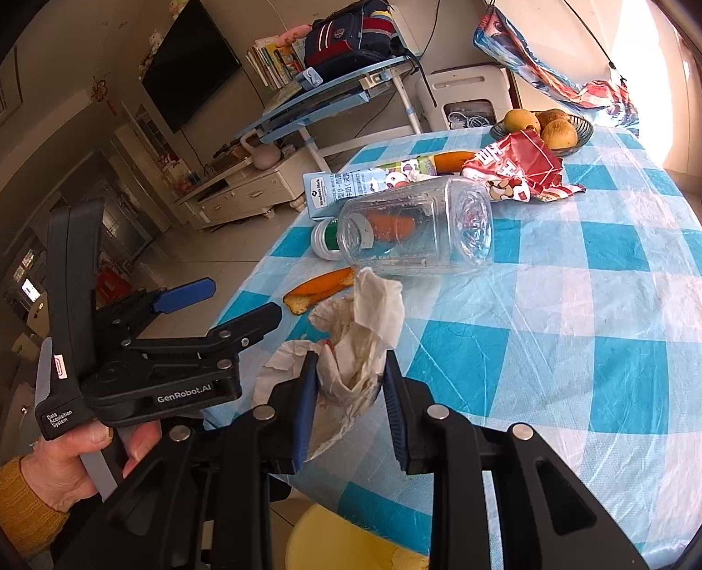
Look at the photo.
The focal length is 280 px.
Given the spot at pixel [169, 141] and the spot at pixel [380, 288], the farther one from the lens is the spot at pixel [169, 141].
The z-distance from the camera to the spot at pixel [570, 348] is 0.115m.
The distance between the lens and the spot at pixel [442, 279] is 0.196m.
Between the spot at pixel [500, 313] and the spot at pixel [236, 196], the lens is nearest to the spot at pixel [500, 313].
From where the picture was taken, the spot at pixel [251, 252] is about 1.492m away.
